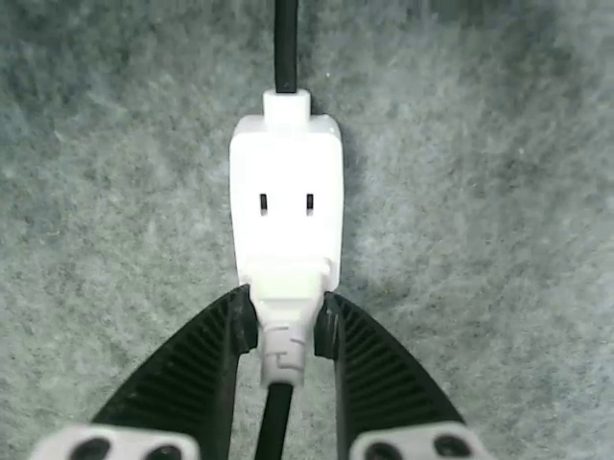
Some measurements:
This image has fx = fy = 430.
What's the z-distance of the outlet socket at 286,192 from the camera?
I'd estimate 10.8cm.
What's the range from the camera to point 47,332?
Approximately 16.0cm.
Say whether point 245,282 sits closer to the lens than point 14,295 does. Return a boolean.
True
